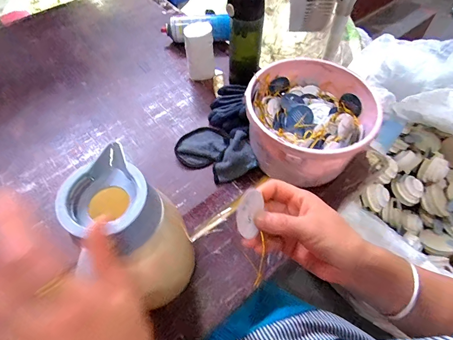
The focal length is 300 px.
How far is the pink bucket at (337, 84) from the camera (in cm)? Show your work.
Edges: (247, 116), (383, 116)
Real size ~ 25.1 cm
Size in the image = 383 - 247 = 136 px
Depth = focal length * real size / size in the image = 300 * 25.1 / 136 = 55.4 cm
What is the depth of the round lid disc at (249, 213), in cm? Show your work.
Edges: (254, 188), (243, 238)
Real size ~ 5.2 cm
Size in the image = sqrt((254 - 243)**2 + (238 - 188)**2) = 51 px
Depth = focal length * real size / size in the image = 300 * 5.2 / 51 = 30.6 cm
